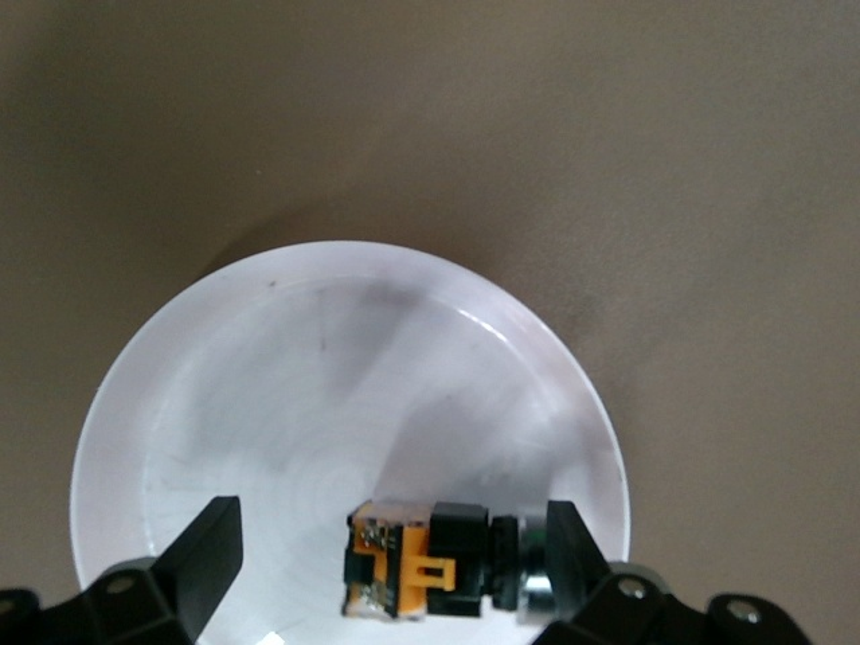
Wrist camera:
In the end effector's own frame, reaching the plate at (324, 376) takes a move of 2.7 cm to the left, 4.0 cm up and 2.1 cm forward.
